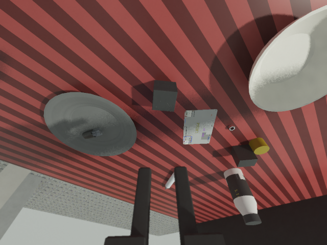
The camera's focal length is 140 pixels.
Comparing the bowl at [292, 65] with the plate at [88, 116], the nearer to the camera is the bowl.
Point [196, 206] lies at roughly 52.6cm from the camera.
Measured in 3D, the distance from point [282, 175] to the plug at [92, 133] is 48.4cm.
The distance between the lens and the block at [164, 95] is 17.2cm.
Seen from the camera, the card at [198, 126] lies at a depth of 24.7cm.
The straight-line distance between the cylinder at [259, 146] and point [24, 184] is 287.8cm.
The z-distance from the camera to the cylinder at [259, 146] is 25.6cm.
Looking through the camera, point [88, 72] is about 18.3cm away.
